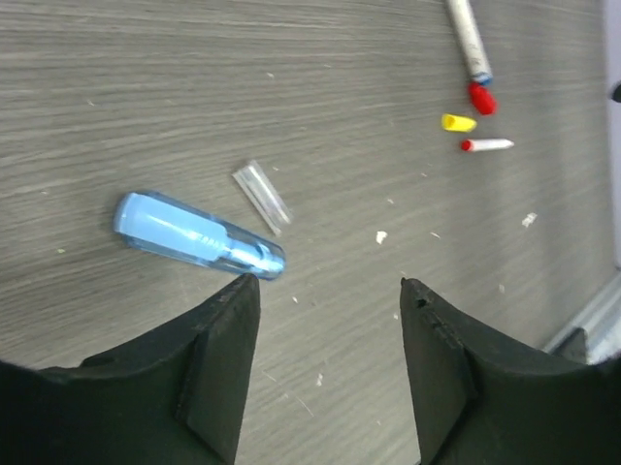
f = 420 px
[INFO] shallower of pixel (339,343) and pixel (541,251): pixel (339,343)
[INFO] deeper object, pixel (594,324) vs pixel (309,324): pixel (594,324)
[INFO] farther one between pixel (393,70) and pixel (285,436): pixel (393,70)
[INFO] depth at pixel (311,410) (cm): 26.4
